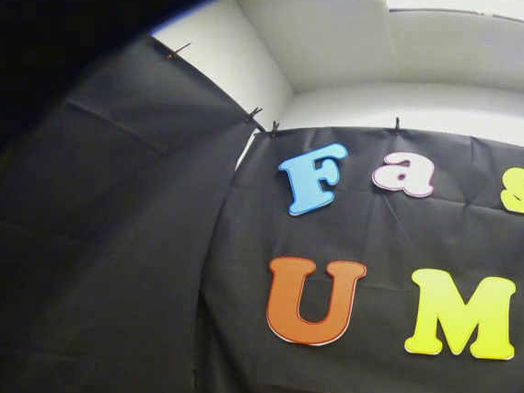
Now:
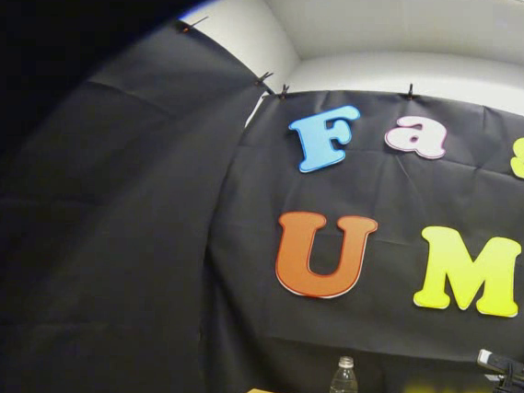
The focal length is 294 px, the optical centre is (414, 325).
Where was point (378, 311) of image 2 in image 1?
[369, 358]
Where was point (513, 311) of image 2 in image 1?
[509, 353]
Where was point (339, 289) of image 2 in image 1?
[329, 336]
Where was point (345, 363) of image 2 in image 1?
out of view
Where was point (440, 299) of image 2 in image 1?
[432, 344]
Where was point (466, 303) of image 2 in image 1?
[459, 347]
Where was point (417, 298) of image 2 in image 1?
[409, 344]
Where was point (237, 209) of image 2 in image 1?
[228, 253]
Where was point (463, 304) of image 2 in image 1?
[456, 348]
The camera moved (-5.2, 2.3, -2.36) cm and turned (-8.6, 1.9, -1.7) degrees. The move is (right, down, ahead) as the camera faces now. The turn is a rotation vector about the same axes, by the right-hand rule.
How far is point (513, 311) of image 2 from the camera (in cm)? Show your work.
Same point in image 1: (509, 353)
Lens distortion: small
Without the rotation = (509, 353) rotated by (8.6, -1.9, 1.7) degrees = (498, 311)
Parallax in x = 498 - 513 = -15 px
Pixels from centre = 498 - 414 = 84 px
Depth = (focal length × move right - pixels from centre × move ahead) / parallax = (294 × (-5.2) - 84 × (-2.36)) / (-15) = (-1528.8 - (-198.24)) / (-15) = -1330.56 / (-15) = 88.7 cm
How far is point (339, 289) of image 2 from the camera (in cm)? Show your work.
Same point in image 1: (329, 336)
Lens distortion: too large to triangulate
Depth by eye ≈ 83.6 cm
